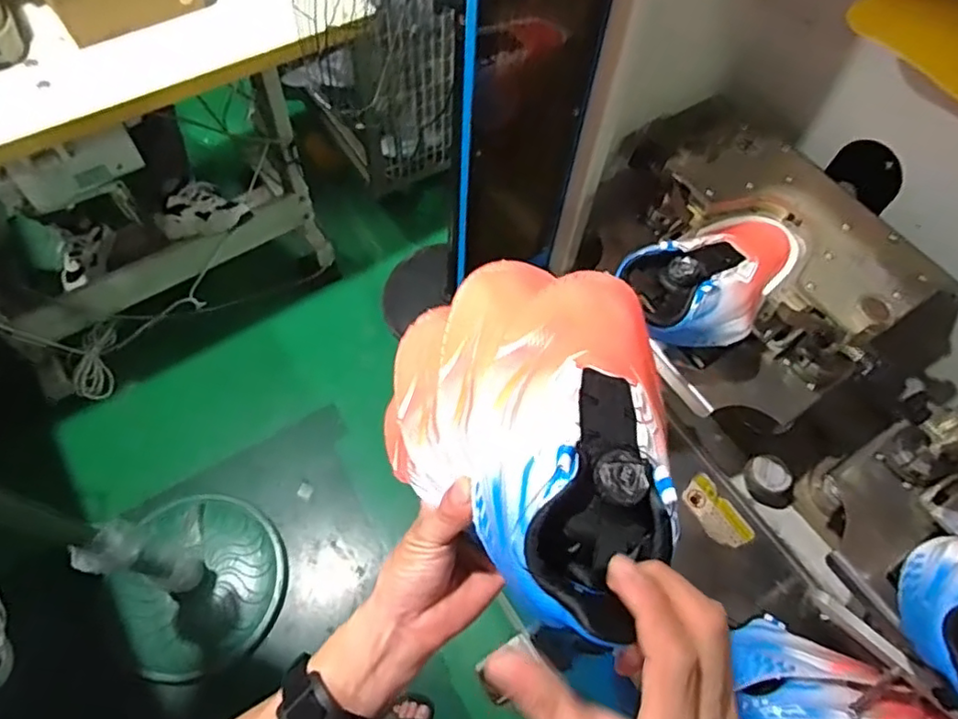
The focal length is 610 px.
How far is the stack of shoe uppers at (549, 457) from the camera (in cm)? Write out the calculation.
Edges: (531, 263), (531, 622)
Real span ≈ 23.5 cm
Apparent span = 622 - 263 = 359 px
Depth = focal length * real span / apparent span = 610 * 23.5 / 359 = 39.9 cm
